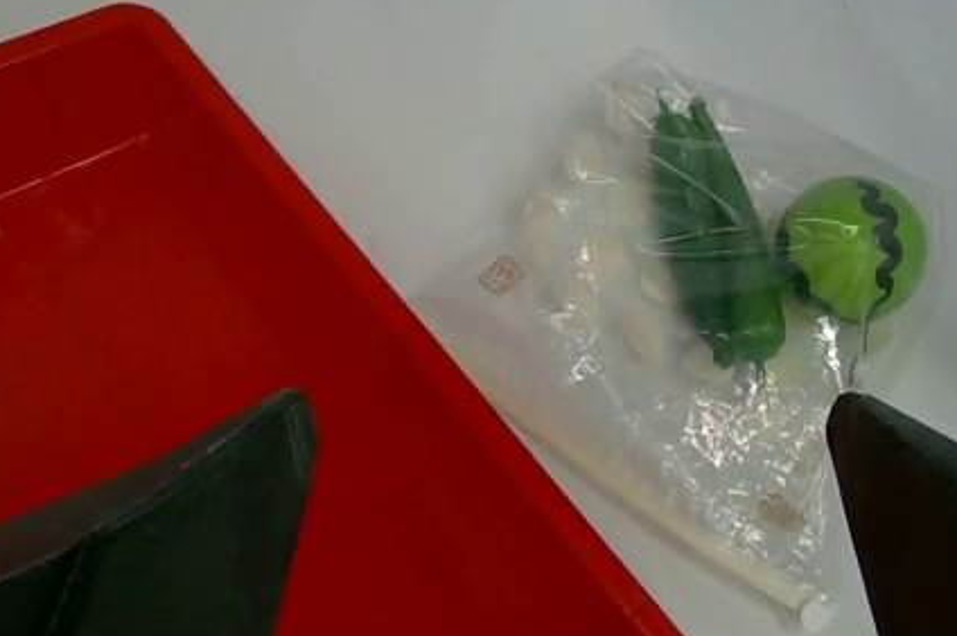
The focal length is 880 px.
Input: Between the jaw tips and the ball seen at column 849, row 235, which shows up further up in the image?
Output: In the image, the ball seen at column 849, row 235 appears further up.
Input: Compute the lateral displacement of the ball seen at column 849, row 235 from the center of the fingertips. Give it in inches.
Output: Something like 5.4 inches right.
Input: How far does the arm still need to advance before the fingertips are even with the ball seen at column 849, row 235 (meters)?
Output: Around 0.247 meters to go.
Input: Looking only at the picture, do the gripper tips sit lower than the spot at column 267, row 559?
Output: No.
